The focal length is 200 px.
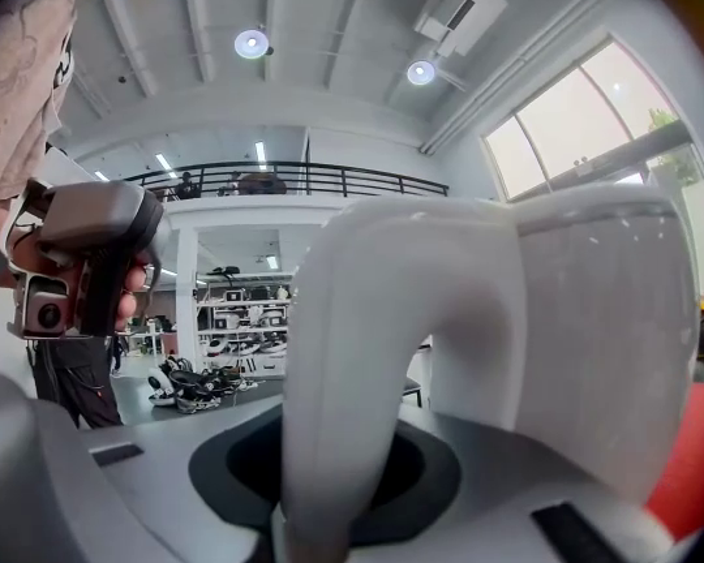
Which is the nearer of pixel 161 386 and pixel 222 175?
pixel 161 386

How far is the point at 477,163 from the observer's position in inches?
118.07

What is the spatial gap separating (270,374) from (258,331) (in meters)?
0.691

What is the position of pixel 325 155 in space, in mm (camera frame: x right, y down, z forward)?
(-441, -2256, 3191)

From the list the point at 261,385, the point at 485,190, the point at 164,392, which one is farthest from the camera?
the point at 485,190

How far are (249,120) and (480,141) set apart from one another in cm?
424.1

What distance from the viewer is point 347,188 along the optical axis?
124.05 inches

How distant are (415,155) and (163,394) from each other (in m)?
5.384

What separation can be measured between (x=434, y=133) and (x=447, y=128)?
1.829ft

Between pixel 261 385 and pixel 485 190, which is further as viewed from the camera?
pixel 485 190

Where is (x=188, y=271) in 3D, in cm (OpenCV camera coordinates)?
(-208.7, -15.5, 204.3)

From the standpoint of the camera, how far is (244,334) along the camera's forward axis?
2473 mm

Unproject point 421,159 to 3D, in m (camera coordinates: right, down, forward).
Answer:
(1.474, -2.535, 3.697)

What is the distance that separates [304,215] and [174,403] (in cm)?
271.4

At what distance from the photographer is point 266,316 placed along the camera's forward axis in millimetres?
2515

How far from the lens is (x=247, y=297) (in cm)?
246.4

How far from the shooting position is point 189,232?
2.108 metres

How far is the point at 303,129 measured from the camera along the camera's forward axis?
3508mm

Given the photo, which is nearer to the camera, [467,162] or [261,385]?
[261,385]

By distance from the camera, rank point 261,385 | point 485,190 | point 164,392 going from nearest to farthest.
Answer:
point 164,392 → point 261,385 → point 485,190

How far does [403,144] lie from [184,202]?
13.361ft

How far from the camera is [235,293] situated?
7.898ft

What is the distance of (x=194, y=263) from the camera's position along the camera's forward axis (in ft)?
6.983
